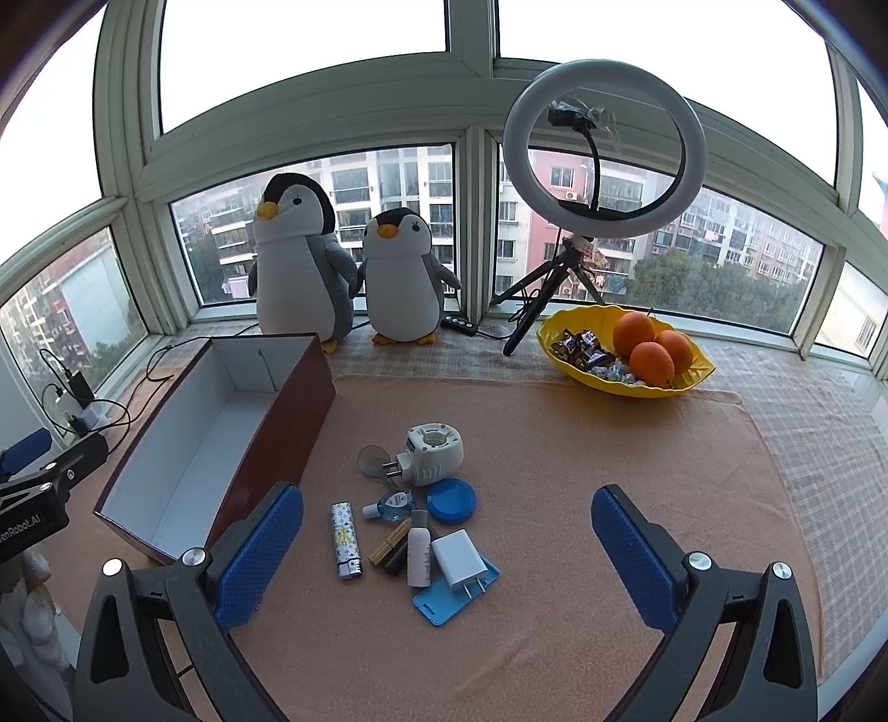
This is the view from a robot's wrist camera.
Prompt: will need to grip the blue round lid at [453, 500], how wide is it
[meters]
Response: 0.051 m

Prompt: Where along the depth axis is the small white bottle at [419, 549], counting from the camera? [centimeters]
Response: 27.9 cm

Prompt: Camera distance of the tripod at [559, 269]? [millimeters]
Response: 473 mm

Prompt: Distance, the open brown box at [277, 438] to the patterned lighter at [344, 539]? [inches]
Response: 4.8 in

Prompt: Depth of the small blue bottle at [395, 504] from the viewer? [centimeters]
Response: 32.1 cm

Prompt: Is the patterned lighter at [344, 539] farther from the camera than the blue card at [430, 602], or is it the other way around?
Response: the patterned lighter

